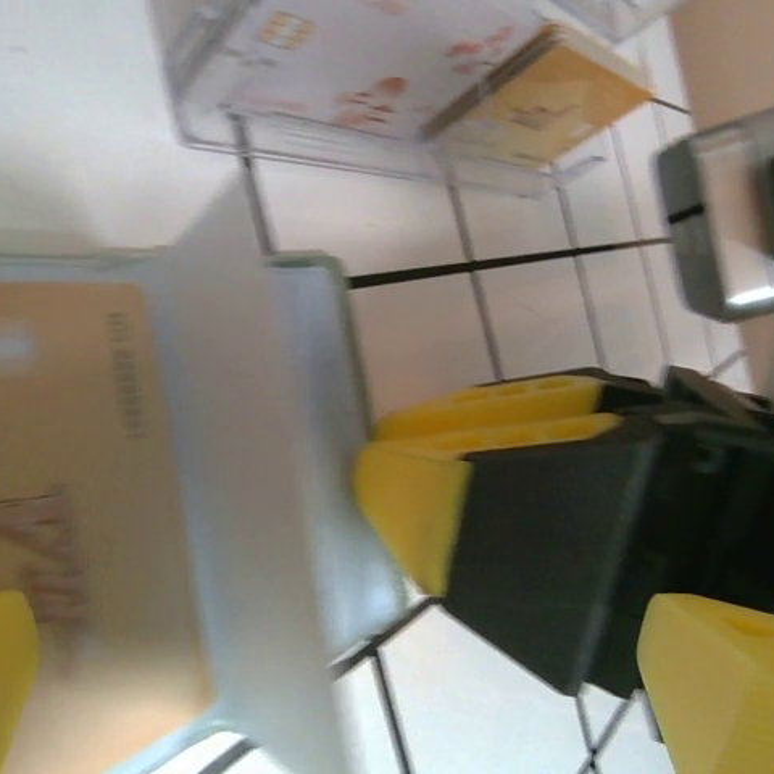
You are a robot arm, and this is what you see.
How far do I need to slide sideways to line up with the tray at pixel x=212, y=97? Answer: left by 3.1 centimetres
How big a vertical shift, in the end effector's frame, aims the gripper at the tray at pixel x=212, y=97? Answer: up by 6.7 centimetres
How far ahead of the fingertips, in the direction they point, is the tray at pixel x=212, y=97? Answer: 10.2 centimetres
